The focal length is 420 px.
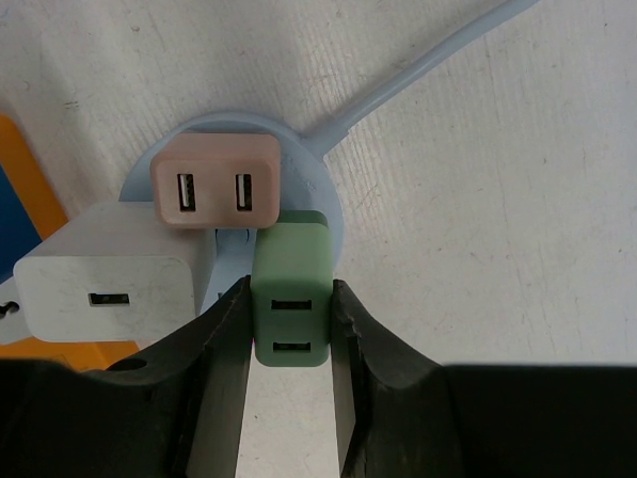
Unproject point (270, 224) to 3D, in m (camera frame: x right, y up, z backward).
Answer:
(-0.016, 0.005, -0.138)

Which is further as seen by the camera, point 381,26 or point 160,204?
point 381,26

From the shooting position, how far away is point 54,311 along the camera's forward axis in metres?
0.131

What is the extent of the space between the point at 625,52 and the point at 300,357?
0.211 meters

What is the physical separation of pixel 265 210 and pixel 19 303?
0.441 feet

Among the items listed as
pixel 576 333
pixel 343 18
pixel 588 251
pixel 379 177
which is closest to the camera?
pixel 343 18

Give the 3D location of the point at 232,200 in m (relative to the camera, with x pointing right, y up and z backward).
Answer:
(-0.028, 0.012, -0.133)

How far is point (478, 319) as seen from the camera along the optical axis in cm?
25.1

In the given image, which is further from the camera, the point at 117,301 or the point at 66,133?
the point at 66,133

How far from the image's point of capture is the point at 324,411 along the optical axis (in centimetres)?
26.5

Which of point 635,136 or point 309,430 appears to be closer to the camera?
point 635,136

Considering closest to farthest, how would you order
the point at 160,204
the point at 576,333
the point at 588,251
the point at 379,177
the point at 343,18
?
1. the point at 160,204
2. the point at 343,18
3. the point at 379,177
4. the point at 588,251
5. the point at 576,333

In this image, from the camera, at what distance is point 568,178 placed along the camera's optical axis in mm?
224

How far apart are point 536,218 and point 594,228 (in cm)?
3.8

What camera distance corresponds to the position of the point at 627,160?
0.734 ft

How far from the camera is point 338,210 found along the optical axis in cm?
18.6

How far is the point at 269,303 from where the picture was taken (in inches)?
5.13

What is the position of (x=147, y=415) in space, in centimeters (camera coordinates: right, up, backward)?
(-2.1, -2.2, -5.1)

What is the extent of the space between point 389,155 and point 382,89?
3.2cm

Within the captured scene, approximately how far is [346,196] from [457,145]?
0.061 metres

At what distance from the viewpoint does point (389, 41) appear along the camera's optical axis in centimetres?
19.0

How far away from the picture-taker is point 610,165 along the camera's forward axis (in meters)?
0.224

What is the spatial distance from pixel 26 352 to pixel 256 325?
0.137m
